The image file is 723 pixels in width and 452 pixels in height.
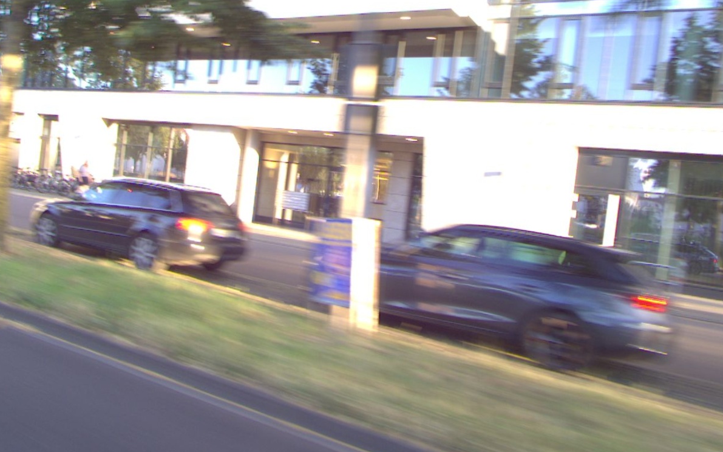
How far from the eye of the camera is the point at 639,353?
20.9 feet

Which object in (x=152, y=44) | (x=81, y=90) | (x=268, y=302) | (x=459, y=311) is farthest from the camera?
(x=81, y=90)

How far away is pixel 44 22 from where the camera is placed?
9.51 metres

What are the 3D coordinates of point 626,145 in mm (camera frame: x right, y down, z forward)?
(7132, -2104, 16642)

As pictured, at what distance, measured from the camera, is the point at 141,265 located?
935cm

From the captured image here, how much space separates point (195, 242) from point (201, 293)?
76.1 inches

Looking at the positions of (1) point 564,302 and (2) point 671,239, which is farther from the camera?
(2) point 671,239

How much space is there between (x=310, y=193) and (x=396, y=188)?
24.4 feet

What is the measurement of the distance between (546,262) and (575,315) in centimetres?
64

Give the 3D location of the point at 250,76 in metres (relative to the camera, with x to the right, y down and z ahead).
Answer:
(-4.40, -5.66, 23.25)

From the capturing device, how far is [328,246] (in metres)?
6.49

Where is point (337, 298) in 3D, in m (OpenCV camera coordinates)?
(-0.27, 0.74, 6.36)

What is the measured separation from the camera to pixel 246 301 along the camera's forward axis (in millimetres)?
7184

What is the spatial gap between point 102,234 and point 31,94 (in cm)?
2420

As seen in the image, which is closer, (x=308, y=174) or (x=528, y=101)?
(x=528, y=101)

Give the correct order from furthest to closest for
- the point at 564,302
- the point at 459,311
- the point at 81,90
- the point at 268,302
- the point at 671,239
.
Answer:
the point at 81,90 > the point at 671,239 > the point at 268,302 > the point at 459,311 > the point at 564,302

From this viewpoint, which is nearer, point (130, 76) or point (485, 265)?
point (485, 265)

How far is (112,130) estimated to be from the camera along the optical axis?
90.5 ft

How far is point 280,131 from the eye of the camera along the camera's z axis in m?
23.1

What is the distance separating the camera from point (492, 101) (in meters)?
18.6

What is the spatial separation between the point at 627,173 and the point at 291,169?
14.0 meters

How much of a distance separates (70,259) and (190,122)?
15.9 meters

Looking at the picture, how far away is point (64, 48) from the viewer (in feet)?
37.6
